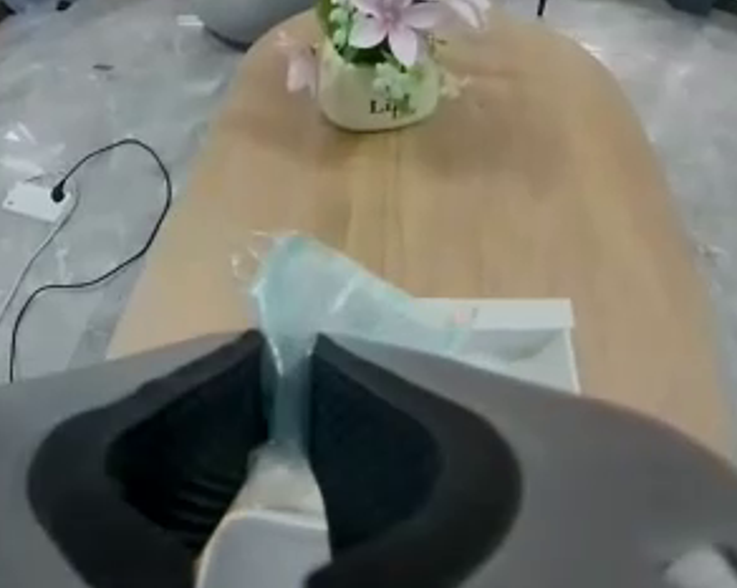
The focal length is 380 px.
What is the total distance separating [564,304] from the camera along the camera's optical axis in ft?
0.795

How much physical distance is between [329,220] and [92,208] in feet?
2.775

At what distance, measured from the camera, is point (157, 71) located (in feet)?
3.345

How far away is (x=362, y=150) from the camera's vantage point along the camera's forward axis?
0.363 m

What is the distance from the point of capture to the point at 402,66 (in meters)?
0.249

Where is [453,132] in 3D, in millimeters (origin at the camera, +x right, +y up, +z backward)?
(94, 161, -378)

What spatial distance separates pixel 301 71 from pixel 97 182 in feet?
2.926

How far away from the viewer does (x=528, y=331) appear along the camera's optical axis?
0.797 ft

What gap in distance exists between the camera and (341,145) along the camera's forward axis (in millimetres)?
364

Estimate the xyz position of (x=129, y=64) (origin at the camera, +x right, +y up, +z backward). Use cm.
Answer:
(-87.2, 79.8, -103.2)

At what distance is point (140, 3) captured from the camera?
1199mm

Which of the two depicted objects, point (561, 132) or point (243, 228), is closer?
point (243, 228)

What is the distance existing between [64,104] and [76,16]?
796 millimetres

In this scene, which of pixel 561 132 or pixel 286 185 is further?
pixel 561 132

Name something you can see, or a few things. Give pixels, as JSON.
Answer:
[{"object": "white vase", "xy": [364, 92]}]

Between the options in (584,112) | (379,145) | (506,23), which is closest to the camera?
(379,145)

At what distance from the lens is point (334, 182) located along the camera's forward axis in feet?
1.140

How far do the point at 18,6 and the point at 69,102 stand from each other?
4.087 feet
